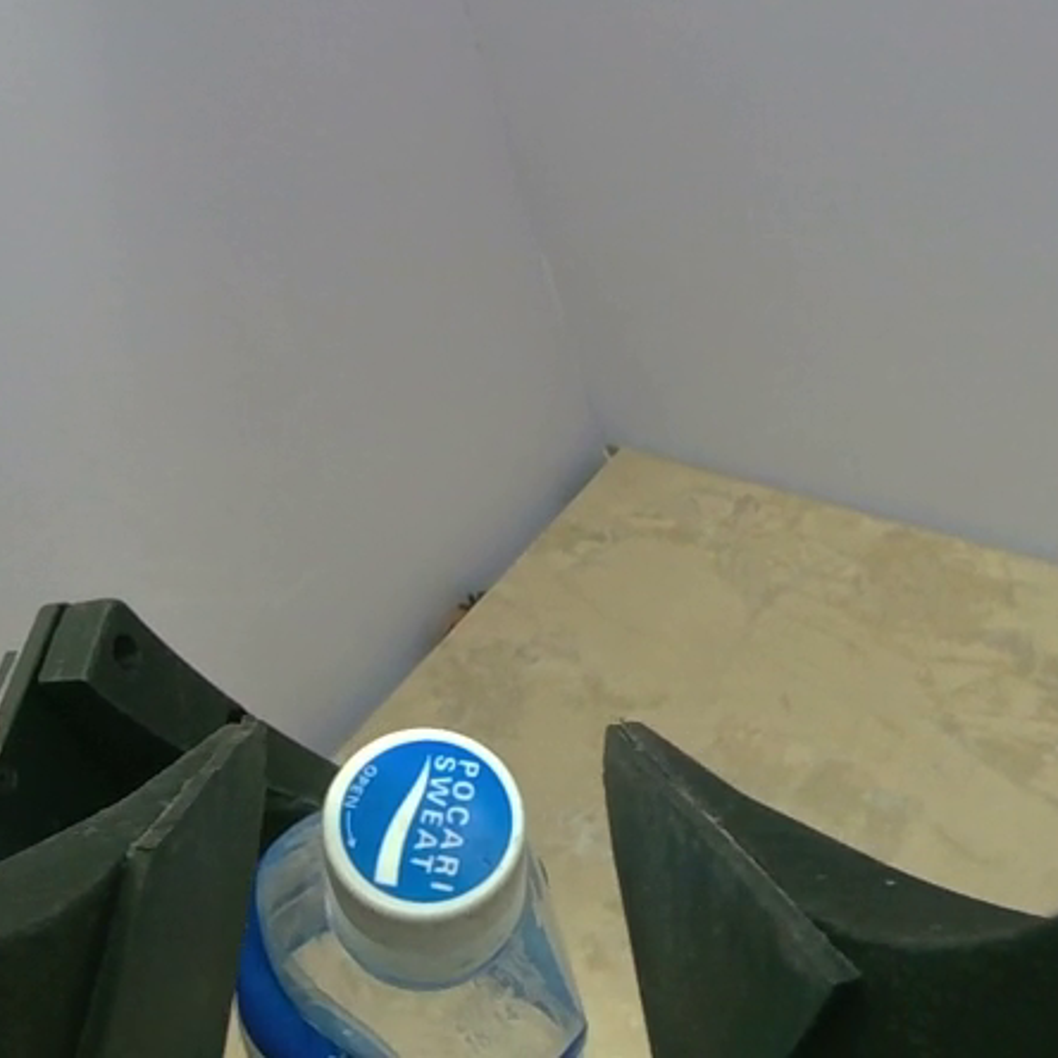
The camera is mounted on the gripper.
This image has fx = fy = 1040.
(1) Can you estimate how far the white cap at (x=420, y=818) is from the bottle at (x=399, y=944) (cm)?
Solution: My estimate is 2 cm.
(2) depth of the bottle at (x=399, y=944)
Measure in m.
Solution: Maybe 0.15 m.
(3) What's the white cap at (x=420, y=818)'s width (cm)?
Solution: roughly 3 cm
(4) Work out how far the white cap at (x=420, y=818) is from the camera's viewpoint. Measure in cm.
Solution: 15 cm, roughly.
